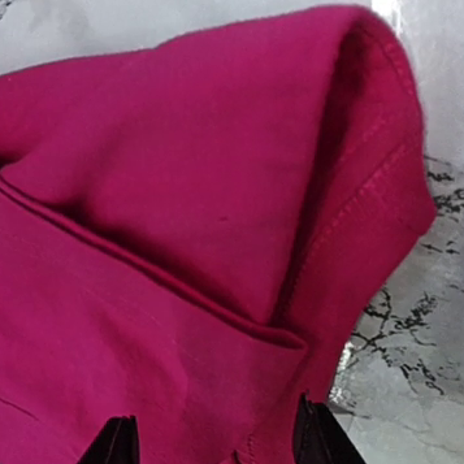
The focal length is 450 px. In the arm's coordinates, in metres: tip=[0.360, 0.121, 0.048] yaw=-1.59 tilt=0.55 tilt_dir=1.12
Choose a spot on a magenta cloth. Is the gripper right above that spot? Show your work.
Magenta cloth: at (154, 235)
Going straight down, the gripper lands at: (237, 397)
Gap right in the image ≈ -0.023 m
Gap up in the image ≈ 0.042 m
Image right, in the arm's axes = (cos(yaw), sin(yaw)) = (cos(-1.59), sin(-1.59)) = (-0.019, -1.000)
Image up, in the arm's axes = (-sin(yaw), cos(yaw)) = (1.000, -0.019)
Move = gap right * image right + gap up * image up = -0.023 * (-0.019, -1.000) + 0.042 * (1.000, -0.019) = (0.042, 0.022) m
New position = tip + move = (0.360, 0.121) + (0.042, 0.022) = (0.402, 0.143) m
Length of the move = sqrt(0.042^2 + 0.022^2) = 0.047 m
Lined up (within 0.02 m)? 0.047 >= 0.02, so no
